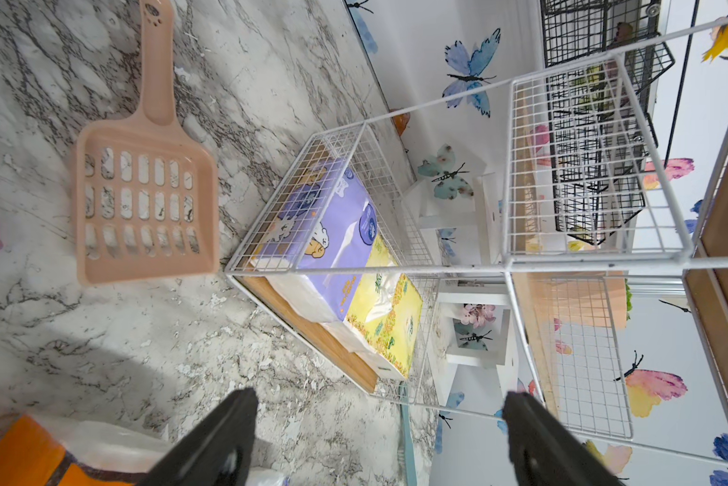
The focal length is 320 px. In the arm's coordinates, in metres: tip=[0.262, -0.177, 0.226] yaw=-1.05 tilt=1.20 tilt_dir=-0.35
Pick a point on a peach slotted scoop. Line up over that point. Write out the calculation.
Peach slotted scoop: pixel (146, 212)
Spot straight below the gripper: (67, 347)
Gap right in the picture ≈ 0.031 m
Gap up in the picture ≈ 0.082 m
Picture right, in the arm's axes = (cos(yaw), sin(yaw)) = (cos(-1.05), sin(-1.05)) = (0.498, -0.867)
Picture up, in the arm's axes = (-sin(yaw), cos(yaw)) = (0.867, 0.498)
Move = gap right * picture right + gap up * picture up = 0.031 * (0.498, -0.867) + 0.082 * (0.867, 0.498) = (0.087, 0.014) m
Goal = tip + move = (0.262, -0.177) + (0.087, 0.014) = (0.349, -0.163) m
Distance to move = sqrt(0.087^2 + 0.014^2) = 0.088 m
Lined up before moving (within 0.02 m)? 0.088 >= 0.02, so no
